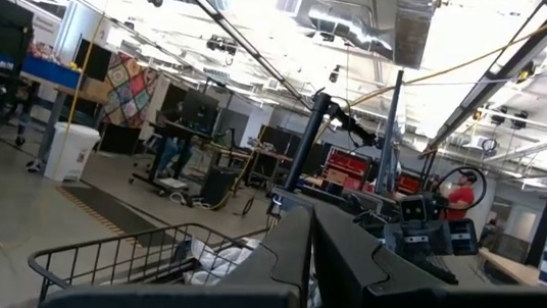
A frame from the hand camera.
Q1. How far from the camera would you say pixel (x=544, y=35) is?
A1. About 1.922 meters from the camera.

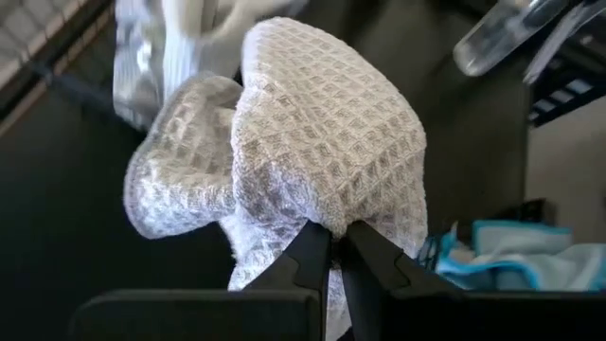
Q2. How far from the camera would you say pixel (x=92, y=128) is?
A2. About 0.391 meters from the camera.

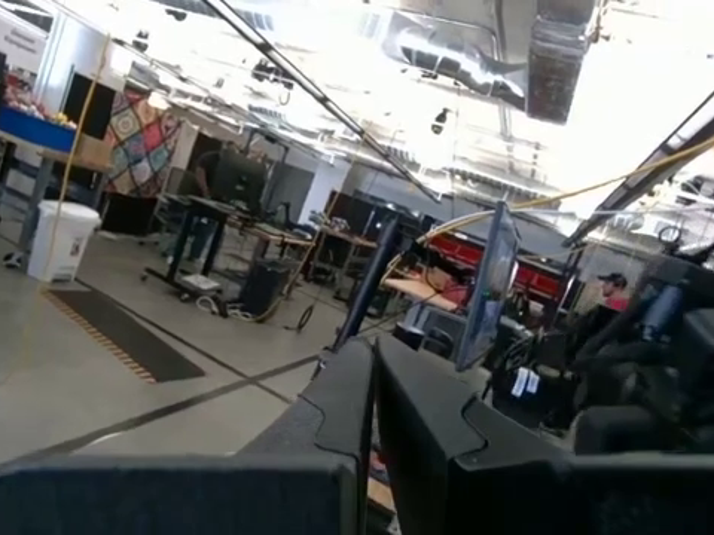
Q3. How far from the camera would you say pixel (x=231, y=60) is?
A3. About 5.313 meters from the camera.

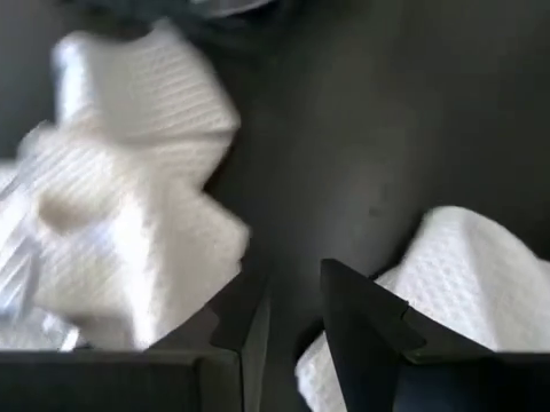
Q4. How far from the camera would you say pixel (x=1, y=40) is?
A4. About 0.261 meters from the camera.

